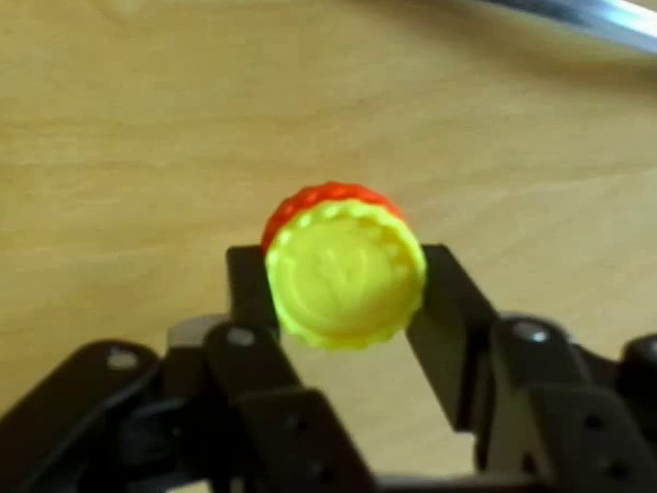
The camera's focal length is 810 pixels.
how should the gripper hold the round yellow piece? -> grip it gently by its ridged rim on opposite sides so it doesn't slip.
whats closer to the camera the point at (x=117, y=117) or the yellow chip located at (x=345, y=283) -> The yellow chip located at (x=345, y=283)
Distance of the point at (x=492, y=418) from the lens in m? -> Approximately 0.134 m
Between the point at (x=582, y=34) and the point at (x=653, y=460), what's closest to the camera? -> The point at (x=653, y=460)
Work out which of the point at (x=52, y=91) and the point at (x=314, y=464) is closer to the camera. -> The point at (x=314, y=464)
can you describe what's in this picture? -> a black gripper has its jaws around a round yellow piece with scalloped edges, with a similar red piece right behind it, above a light wooden surface with a shiny metal object in the top right corner.
